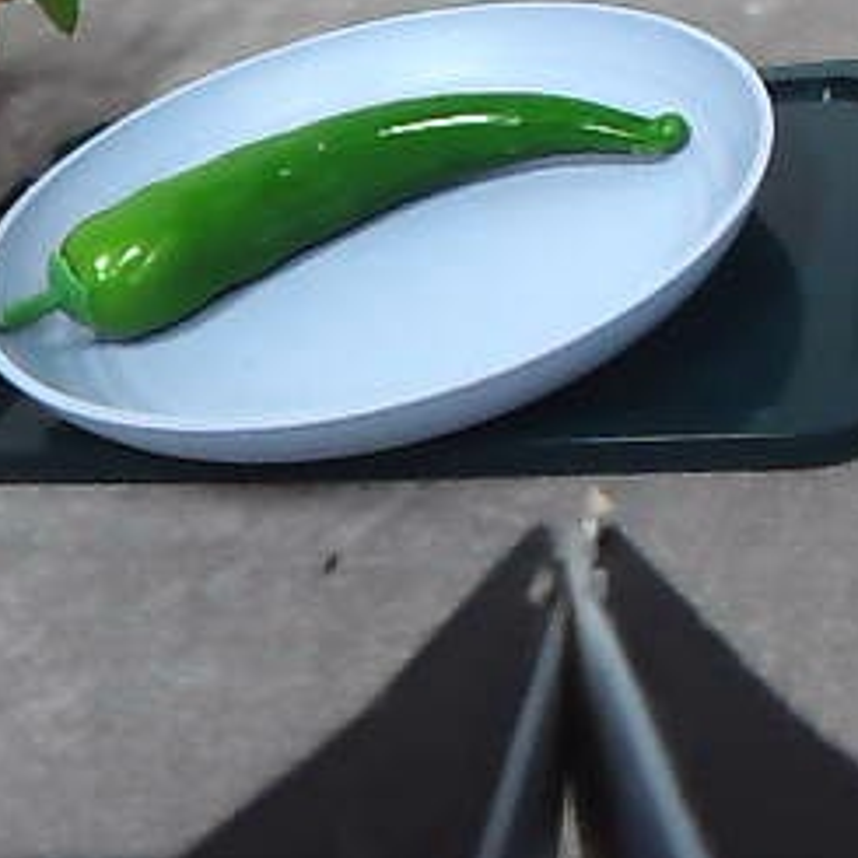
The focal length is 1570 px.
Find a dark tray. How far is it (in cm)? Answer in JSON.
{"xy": [796, 362], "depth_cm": 34.0}
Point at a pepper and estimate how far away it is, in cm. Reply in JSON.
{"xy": [134, 267], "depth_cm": 37.7}
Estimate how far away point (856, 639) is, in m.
0.280
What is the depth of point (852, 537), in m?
0.301
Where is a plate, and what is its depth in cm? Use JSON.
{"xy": [478, 299], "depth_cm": 38.1}
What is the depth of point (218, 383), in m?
0.372
